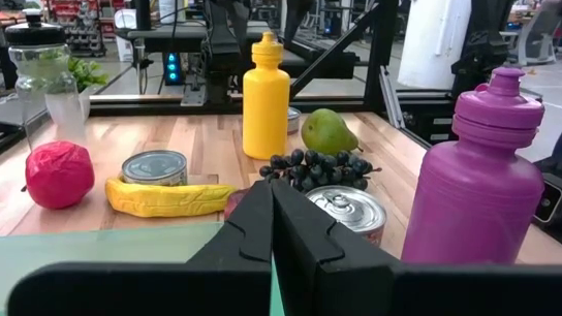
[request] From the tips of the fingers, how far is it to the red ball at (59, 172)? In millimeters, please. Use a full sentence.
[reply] The straight-line distance between the gripper tips and the red ball at (59, 172) is 347 millimeters.
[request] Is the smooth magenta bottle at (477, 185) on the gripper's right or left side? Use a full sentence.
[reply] The side of the gripper that the smooth magenta bottle at (477, 185) is on is the right.
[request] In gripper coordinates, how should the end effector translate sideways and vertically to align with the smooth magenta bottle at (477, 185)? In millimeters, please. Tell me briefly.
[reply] Move 143 millimeters right and 49 millimeters down.
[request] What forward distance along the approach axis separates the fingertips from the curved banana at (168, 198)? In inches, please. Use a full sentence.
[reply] The approach-axis offset between the TCP and the curved banana at (168, 198) is 9 inches.
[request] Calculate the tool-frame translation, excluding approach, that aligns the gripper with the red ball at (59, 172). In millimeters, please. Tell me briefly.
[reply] Go 218 millimeters left and 115 millimeters down.
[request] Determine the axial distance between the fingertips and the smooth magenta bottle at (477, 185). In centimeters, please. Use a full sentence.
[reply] Measured along the approach axis, the fingertips are short of the smooth magenta bottle at (477, 185) by 9 centimeters.
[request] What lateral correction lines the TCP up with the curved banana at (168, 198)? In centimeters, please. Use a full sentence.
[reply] The lateral move that lines the hand up with the curved banana at (168, 198) is 9 centimeters left.
